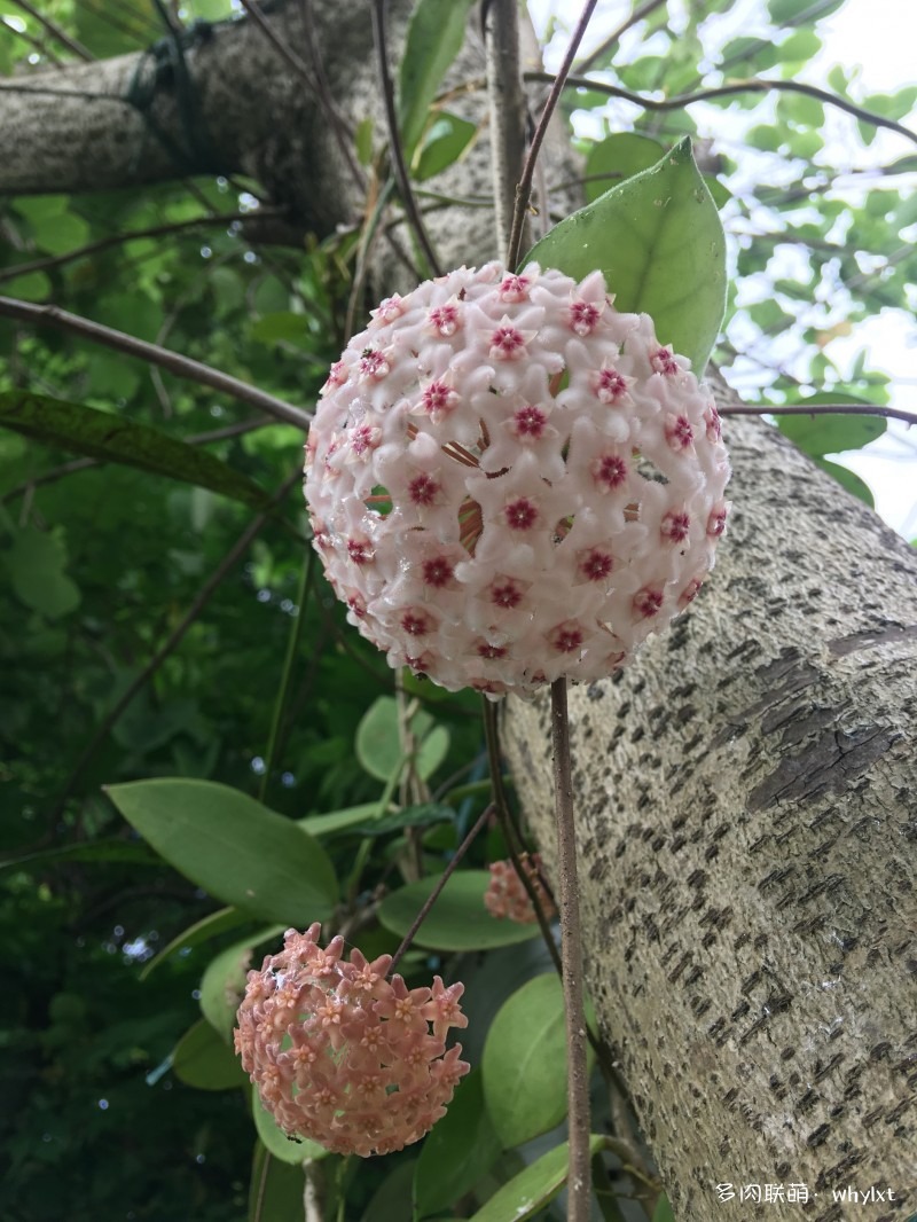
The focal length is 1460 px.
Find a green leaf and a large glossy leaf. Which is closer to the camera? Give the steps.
Green leaf: pixel (234, 848), depth: about 35.7 cm
Large glossy leaf: pixel (652, 251), depth: about 28.0 cm
Depths: 28.0 < 35.7
Closer to the camera: large glossy leaf
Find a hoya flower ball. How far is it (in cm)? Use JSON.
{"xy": [515, 479], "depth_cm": 25.3}
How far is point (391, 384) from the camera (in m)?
0.26
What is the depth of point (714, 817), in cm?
29.2
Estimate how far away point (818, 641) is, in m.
0.30
